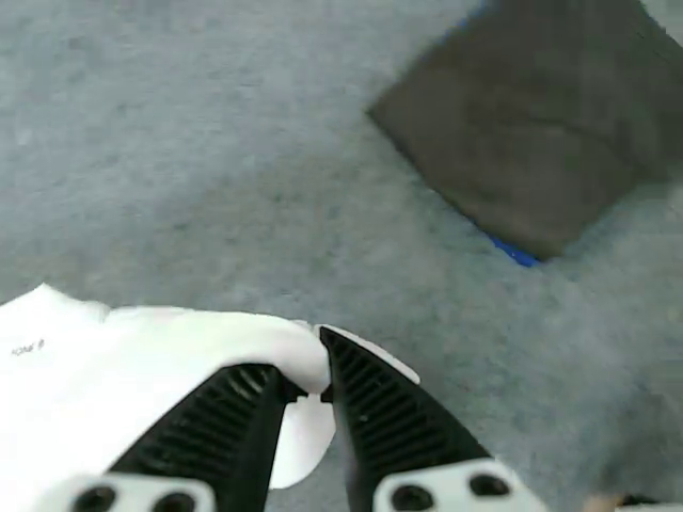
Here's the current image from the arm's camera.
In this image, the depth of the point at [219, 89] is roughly 33.4 centimeters.
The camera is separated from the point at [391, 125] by 32.6 centimeters.
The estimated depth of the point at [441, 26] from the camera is 34.6 centimeters.
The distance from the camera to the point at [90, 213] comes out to 31.9 centimeters.
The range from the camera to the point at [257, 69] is 33.7 centimeters.
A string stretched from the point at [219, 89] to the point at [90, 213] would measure 12.0 centimeters.
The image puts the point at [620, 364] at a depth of 30.9 centimeters.
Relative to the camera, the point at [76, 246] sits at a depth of 31.6 centimeters.
